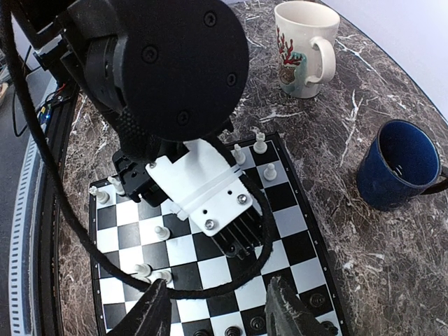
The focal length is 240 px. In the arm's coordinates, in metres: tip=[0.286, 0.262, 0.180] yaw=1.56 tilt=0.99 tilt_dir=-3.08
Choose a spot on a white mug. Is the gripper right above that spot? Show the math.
White mug: pixel (302, 47)
Going straight down, the gripper lands at: (235, 294)
Offset right in the image ≈ 0.106 m
Offset up in the image ≈ 0.277 m
Image right, in the arm's axes = (cos(yaw), sin(yaw)) = (cos(1.56), sin(1.56)) = (0.011, 1.000)
Image up, in the arm's axes = (-sin(yaw), cos(yaw)) = (-1.000, 0.011)
Move = offset right × image right + offset up × image up = 0.106 × (0.011, 1.000) + 0.277 × (-1.000, 0.011) = (-0.276, 0.109) m
Goal = tip + move = (0.286, 0.262) + (-0.276, 0.109) = (0.010, 0.371) m
Distance to move = √((-0.276)² + 0.109²) = 0.297 m
Lined up (within 0.02 m)? 0.297 ≥ 0.02, so no
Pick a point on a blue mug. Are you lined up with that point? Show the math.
Blue mug: pixel (402, 165)
Going straight down, the gripper lands at: (235, 294)
Offset right in the image ≈ 0.229 m
Offset up in the image ≈ 0.129 m
Image right, in the arm's axes = (cos(yaw), sin(yaw)) = (cos(1.56), sin(1.56)) = (0.011, 1.000)
Image up, in the arm's axes = (-sin(yaw), cos(yaw)) = (-1.000, 0.011)
Move = offset right × image right + offset up × image up = 0.229 × (0.011, 1.000) + 0.129 × (-1.000, 0.011) = (-0.126, 0.230) m
Goal = tip + move = (0.286, 0.262) + (-0.126, 0.230) = (0.160, 0.492) m
Distance to move = √((-0.126)² + 0.230²) = 0.262 m
Lined up (within 0.02 m)? 0.262 ≥ 0.02, so no
